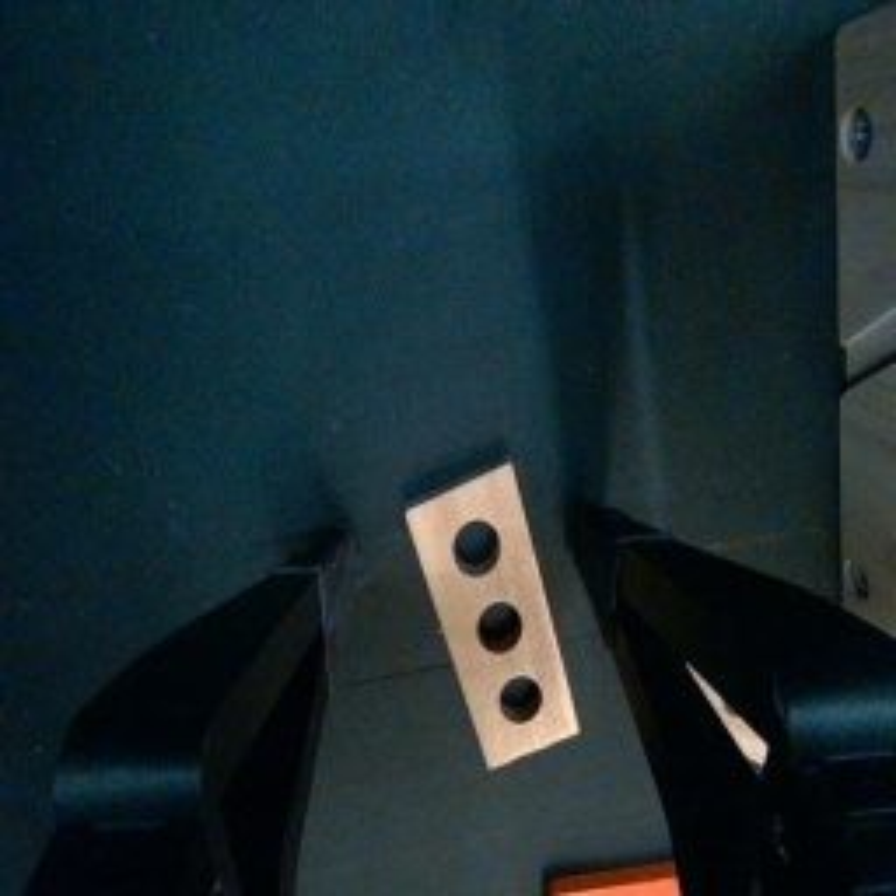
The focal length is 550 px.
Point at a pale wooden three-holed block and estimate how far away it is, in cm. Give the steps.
Location: (474, 544)
Opposite edges: (446, 633), (543, 602)
Span in the image = √((543 - 446)² + (633 - 602)²) = 102 px
Physical span ≈ 2.7 cm
Depth = focal length × physical span / span in the image = 550 × 2.7 / 102 = 14.6 cm
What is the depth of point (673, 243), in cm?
12.4
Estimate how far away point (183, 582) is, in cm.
14.9
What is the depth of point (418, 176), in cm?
11.9
